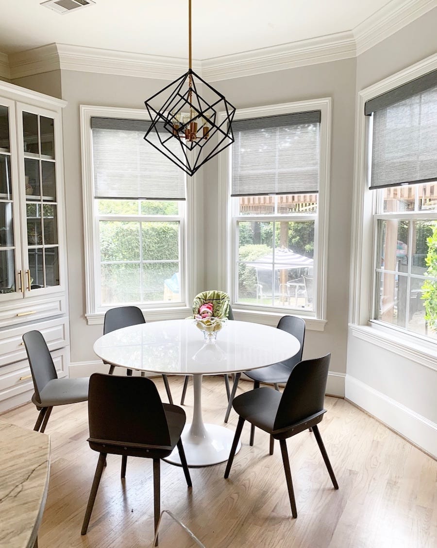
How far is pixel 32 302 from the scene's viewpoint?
11.3 feet

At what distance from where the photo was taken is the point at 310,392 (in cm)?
213

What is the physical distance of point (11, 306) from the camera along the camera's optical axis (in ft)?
10.7

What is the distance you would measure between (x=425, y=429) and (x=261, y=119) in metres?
2.65

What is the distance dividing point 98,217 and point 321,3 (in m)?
2.37

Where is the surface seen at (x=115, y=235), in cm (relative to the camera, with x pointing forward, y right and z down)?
(392, -93, -34)

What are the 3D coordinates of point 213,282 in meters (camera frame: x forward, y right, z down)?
(4.09, -0.05, 0.08)

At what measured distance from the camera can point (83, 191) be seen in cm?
371

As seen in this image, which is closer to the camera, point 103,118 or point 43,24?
point 43,24

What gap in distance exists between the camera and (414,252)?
2908mm

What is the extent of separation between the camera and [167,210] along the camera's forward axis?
402 centimetres

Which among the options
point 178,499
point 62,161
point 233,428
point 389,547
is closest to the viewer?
point 389,547

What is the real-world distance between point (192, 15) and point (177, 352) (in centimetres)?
226

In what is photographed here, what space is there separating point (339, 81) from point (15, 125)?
8.20 ft

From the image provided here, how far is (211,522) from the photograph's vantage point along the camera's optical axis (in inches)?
81.4

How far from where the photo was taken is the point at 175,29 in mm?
3205

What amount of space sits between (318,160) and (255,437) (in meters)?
2.18

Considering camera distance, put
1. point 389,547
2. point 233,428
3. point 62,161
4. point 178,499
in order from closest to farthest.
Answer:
point 389,547 < point 178,499 < point 233,428 < point 62,161

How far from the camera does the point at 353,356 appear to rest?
11.3 feet

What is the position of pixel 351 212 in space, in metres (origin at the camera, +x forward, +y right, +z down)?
(3.39, 1.04, -0.48)

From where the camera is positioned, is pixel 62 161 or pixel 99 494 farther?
pixel 62 161

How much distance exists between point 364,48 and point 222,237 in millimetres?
1862
